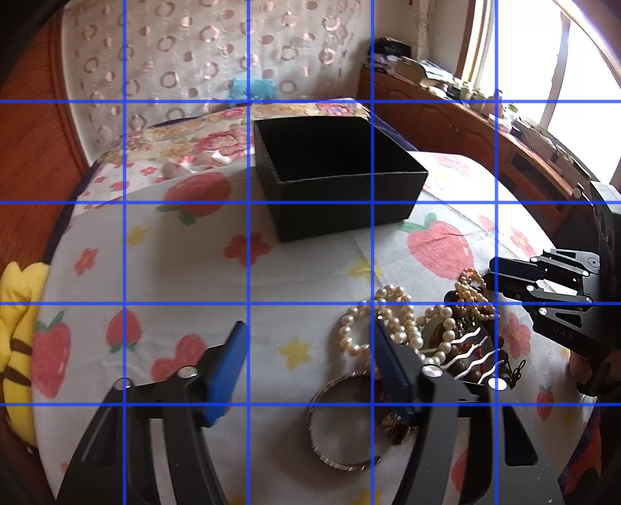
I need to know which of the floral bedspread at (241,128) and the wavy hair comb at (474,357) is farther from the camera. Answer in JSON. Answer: {"estimate": "floral bedspread"}
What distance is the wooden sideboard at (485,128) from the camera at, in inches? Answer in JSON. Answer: {"estimate_in": 34.8}
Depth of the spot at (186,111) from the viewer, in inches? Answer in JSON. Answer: {"estimate_in": 56.0}
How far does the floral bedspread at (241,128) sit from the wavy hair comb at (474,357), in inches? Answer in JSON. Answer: {"estimate_in": 45.5}
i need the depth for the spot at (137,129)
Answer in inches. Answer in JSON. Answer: {"estimate_in": 51.9}
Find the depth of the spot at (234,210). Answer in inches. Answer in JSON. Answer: {"estimate_in": 8.1}
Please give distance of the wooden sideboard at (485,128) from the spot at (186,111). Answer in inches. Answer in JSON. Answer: {"estimate_in": 81.6}
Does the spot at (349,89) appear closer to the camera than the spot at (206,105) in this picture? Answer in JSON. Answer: {"estimate": false}
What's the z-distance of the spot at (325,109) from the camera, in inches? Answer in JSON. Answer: {"estimate_in": 43.9}
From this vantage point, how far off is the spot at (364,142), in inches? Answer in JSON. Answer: {"estimate_in": 9.5}
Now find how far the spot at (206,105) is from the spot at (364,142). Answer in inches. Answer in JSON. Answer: {"estimate_in": 74.1}
